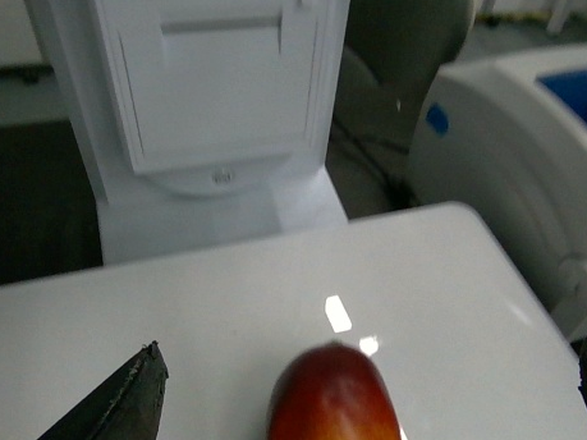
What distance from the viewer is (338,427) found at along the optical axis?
205 millimetres

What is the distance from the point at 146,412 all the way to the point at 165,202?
301 millimetres

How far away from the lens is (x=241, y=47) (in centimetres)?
29.7

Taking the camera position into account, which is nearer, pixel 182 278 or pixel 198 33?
pixel 198 33

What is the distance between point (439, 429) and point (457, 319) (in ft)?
0.230

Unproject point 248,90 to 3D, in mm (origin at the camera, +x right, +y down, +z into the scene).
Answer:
(-27, -79, 318)

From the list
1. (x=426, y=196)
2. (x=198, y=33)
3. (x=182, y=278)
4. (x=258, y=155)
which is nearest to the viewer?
(x=198, y=33)

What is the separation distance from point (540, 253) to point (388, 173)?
220 millimetres

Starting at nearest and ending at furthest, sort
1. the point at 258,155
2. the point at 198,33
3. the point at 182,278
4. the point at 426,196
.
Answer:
the point at 198,33
the point at 182,278
the point at 258,155
the point at 426,196

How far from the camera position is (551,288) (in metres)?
0.341

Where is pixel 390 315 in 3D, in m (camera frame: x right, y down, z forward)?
(0.061, 0.060, 0.316)

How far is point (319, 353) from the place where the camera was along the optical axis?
234 millimetres

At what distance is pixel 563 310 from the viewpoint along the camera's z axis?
339 mm

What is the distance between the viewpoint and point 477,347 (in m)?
0.303

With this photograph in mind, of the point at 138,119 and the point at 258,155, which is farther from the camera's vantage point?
the point at 258,155

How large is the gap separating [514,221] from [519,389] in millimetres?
119

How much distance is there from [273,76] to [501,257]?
0.186 m

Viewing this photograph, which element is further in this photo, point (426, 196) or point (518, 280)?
point (426, 196)

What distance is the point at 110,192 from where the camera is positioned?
1.230 feet

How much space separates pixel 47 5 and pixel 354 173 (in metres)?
0.388

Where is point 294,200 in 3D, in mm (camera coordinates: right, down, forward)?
(2, -16, 406)

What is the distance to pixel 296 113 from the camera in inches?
14.04

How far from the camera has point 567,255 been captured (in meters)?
0.319
